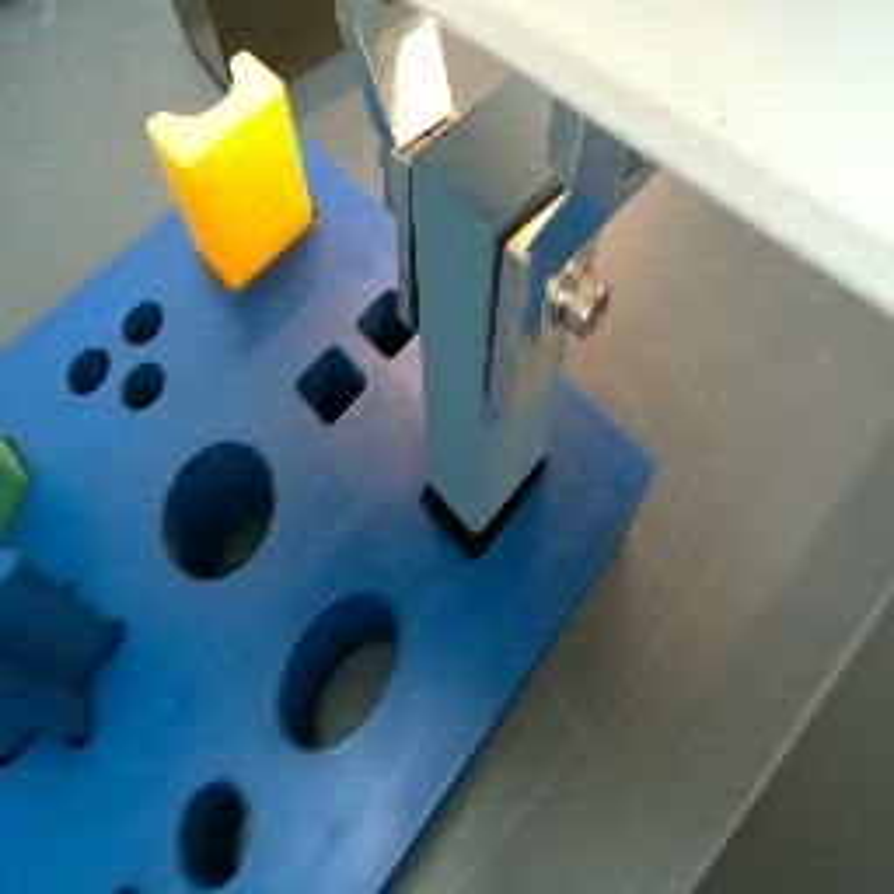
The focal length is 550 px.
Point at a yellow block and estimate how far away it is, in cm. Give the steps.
Location: (235, 169)
Edges: (180, 197), (295, 145)
Size in pixels = sqrt((295 - 180)**2 + (197 - 145)**2) = 126 px
Physical size ~ 4.9 cm
Depth = focal length * physical size / size in pixels = 550 * 4.9 / 126 = 21.4 cm
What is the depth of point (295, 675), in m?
0.190
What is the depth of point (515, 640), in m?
0.182
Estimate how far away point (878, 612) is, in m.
0.229
